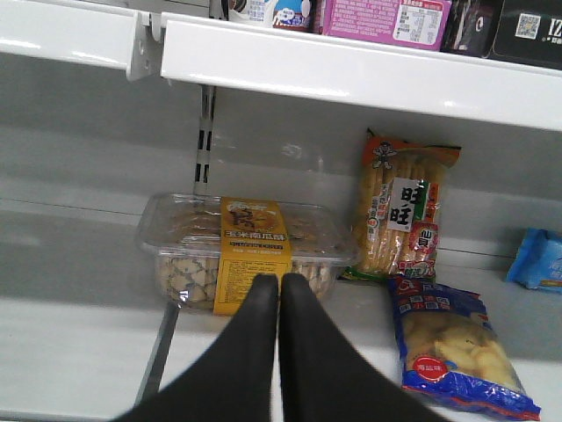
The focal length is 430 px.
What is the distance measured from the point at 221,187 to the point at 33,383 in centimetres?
34.5

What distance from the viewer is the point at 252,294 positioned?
0.10 m

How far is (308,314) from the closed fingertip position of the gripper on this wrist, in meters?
0.03

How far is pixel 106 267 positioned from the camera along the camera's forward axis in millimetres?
542

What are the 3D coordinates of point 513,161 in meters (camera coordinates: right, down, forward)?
(0.350, -0.054, 0.651)

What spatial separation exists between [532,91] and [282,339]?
0.677 feet

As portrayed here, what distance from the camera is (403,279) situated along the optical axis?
22.09 inches

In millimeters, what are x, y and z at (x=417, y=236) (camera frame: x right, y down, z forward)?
(187, 53, 584)

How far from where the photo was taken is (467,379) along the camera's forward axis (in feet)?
1.27

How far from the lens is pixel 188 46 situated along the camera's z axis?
0.701 ft

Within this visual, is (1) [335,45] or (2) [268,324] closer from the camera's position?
(2) [268,324]

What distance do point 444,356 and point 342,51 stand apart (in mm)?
322

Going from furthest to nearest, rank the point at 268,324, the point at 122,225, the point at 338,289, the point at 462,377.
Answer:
the point at 122,225 > the point at 338,289 > the point at 462,377 > the point at 268,324

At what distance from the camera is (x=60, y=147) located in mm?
610

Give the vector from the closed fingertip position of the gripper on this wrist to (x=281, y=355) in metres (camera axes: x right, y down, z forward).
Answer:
(0.000, 0.007, -0.018)

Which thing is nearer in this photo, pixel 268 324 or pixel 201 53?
pixel 268 324

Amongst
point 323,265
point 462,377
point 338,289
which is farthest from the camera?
point 338,289

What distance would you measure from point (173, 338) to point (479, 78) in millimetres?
361

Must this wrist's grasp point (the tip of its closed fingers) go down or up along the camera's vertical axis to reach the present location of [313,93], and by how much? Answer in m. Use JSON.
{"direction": "up", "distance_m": 0.083}

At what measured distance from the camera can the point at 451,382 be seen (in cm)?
38.4

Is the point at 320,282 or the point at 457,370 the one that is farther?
the point at 320,282

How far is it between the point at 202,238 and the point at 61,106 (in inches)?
11.96

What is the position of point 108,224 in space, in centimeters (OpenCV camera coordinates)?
(-25.2, 4.0, 64.2)

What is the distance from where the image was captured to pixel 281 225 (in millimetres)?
501

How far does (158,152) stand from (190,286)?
23.7 centimetres

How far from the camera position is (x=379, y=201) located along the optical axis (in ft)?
1.93

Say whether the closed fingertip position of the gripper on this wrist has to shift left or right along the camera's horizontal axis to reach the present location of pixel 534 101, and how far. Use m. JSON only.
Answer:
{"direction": "right", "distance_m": 0.135}
